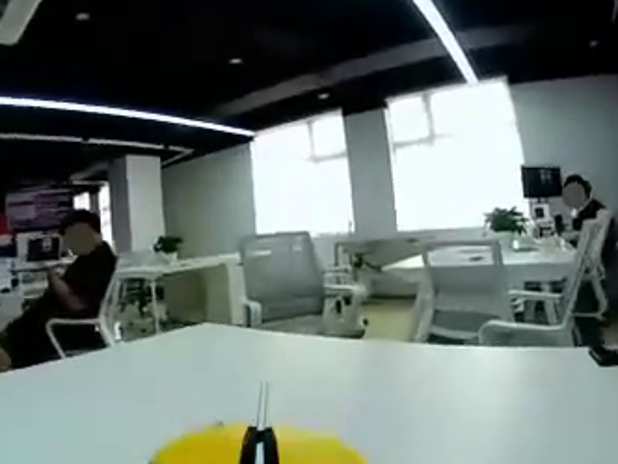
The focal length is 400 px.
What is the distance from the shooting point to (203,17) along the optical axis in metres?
2.564

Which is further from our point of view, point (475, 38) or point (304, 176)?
point (304, 176)

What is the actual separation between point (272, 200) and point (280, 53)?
242.9 cm

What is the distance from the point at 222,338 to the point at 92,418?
47.7cm

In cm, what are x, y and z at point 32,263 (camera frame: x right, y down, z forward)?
(-215.4, 23.6, 251.8)

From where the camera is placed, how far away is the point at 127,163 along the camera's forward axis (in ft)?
17.390

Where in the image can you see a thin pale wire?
(263,407)

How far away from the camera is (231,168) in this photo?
562.3 centimetres

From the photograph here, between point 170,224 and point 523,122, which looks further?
point 170,224

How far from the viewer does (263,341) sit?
866mm

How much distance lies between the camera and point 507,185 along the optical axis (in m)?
4.088

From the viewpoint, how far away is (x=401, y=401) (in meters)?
0.511

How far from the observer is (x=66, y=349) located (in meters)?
1.709

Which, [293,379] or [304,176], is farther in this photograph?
[304,176]

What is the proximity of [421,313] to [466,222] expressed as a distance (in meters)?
2.713

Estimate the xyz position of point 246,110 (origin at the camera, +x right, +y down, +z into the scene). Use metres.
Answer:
(-0.741, -1.506, 4.665)

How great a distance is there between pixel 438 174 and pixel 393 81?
3.969ft

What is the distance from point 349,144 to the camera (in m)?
4.966
